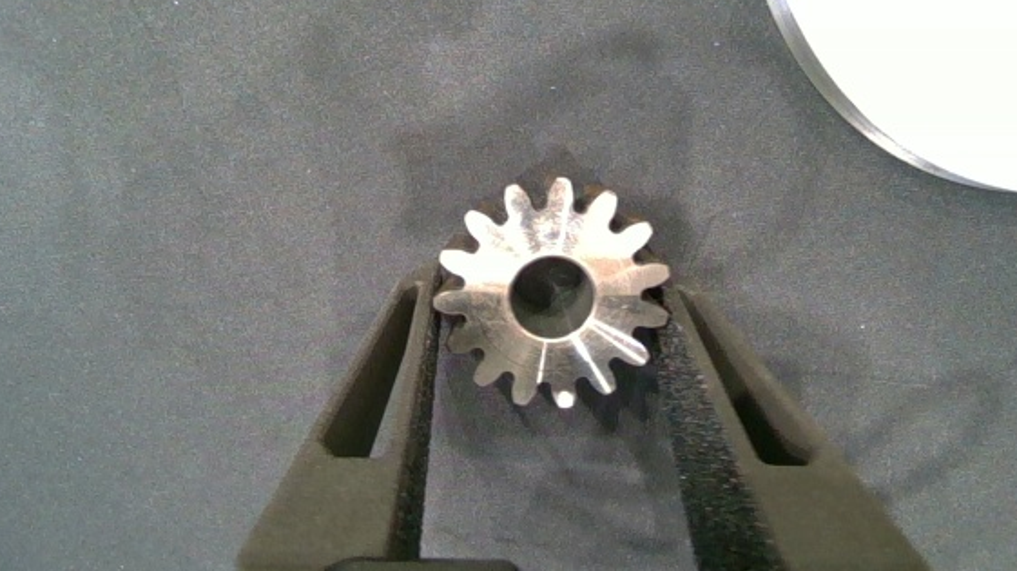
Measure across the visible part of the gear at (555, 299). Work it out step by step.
Actual size ≈ 3.7 cm
Opposite edges: (514, 186), (584, 378)
Size in the image = sqrt((584 - 514)^2 + (378 - 186)^2) = 204 px
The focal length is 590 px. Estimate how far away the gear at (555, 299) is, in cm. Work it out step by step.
Depth = focal length * actual size / size in the image = 590 * 3.7 / 204 = 10.7 cm
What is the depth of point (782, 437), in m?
0.081
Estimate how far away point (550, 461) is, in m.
0.140
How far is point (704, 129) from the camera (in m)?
0.120
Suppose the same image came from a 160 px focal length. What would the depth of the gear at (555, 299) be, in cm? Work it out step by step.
Depth = focal length * actual size / size in the image = 160 * 3.7 / 204 = 2.9 cm
